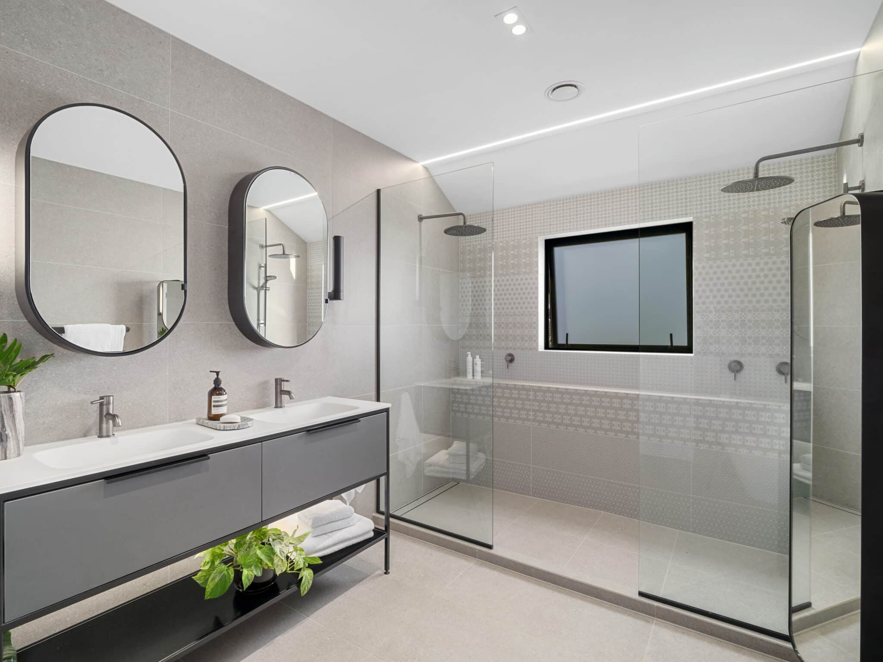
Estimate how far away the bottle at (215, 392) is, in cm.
171.4
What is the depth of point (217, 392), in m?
1.678
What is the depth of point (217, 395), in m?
1.678
